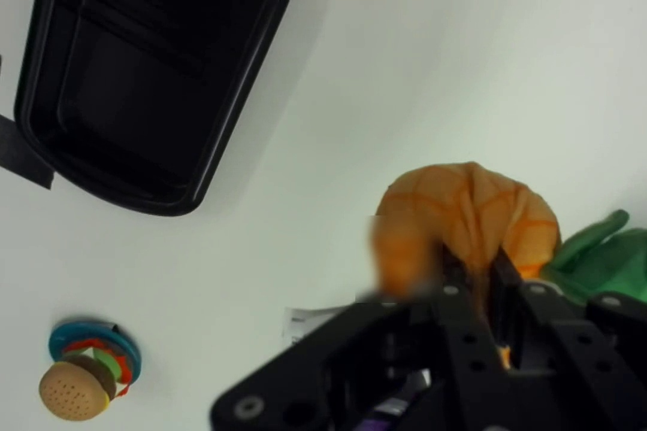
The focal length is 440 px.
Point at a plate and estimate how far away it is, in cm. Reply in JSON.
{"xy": [137, 114], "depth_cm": 36.4}
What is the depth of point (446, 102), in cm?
35.2
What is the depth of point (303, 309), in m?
0.458
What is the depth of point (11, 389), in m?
0.521
